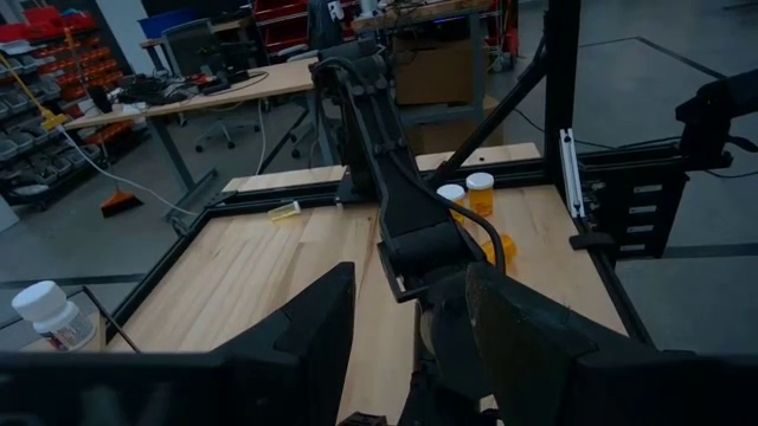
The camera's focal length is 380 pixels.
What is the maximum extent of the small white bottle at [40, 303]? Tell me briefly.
Approximately 0.073 m.
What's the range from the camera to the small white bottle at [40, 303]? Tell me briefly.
0.333 m.
